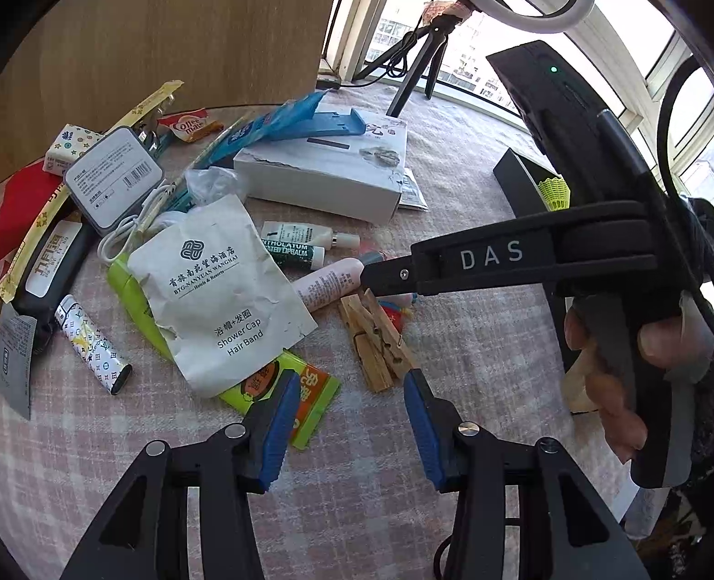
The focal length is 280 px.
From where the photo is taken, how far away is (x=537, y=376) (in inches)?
7.72

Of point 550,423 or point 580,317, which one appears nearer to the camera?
point 580,317

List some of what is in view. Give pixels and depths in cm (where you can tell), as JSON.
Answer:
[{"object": "tin", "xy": [114, 176]}, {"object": "yellow shuttlecock", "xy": [554, 190], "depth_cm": 30.0}, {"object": "lighter", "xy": [93, 344]}, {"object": "clothespins", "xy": [374, 344], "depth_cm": 15.9}, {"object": "shower-cap packet", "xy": [220, 288], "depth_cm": 13.1}, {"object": "black container", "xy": [518, 183], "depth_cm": 28.7}]

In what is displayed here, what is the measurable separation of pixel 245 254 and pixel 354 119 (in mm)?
153

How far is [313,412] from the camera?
140 millimetres

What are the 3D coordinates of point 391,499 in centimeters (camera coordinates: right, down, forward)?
(2.0, 11.9, 12.8)

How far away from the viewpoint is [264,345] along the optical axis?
140 mm

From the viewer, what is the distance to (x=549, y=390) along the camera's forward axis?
0.193 m

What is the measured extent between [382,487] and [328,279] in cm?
12.5

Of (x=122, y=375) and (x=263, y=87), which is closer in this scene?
(x=122, y=375)

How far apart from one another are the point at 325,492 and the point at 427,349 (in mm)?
111

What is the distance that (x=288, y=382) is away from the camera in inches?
4.10

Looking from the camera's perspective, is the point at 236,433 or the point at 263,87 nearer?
the point at 236,433

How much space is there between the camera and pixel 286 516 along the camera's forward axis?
109 mm

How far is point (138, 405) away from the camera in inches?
4.44

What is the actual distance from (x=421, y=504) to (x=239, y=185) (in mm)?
235

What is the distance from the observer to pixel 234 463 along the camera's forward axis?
6.1cm

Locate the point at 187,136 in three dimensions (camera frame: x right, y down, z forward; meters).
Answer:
(-0.161, -0.149, 0.204)
